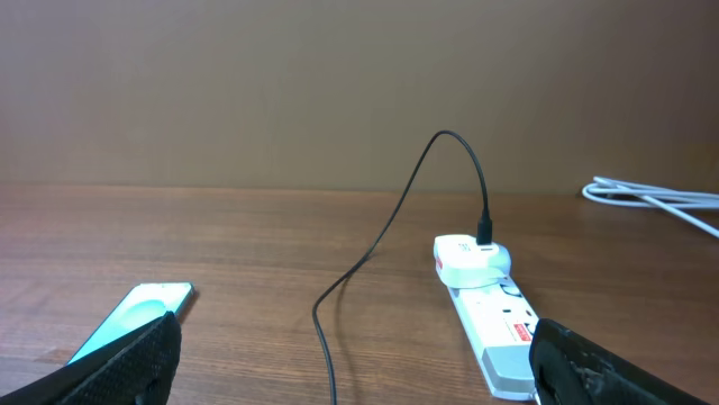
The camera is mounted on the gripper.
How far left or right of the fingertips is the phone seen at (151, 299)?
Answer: left: 216 mm
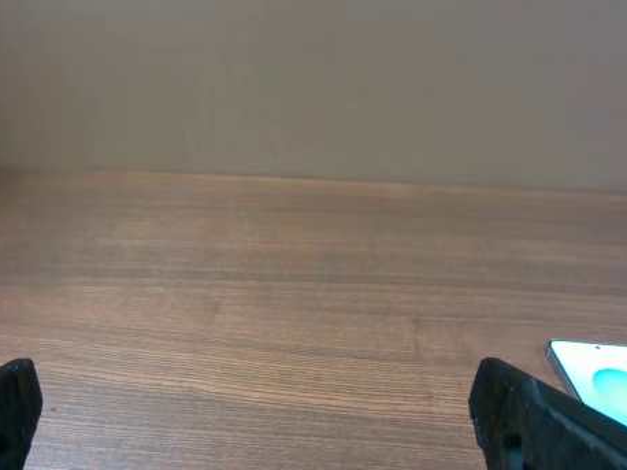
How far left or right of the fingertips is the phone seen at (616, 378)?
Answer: right: 251 mm
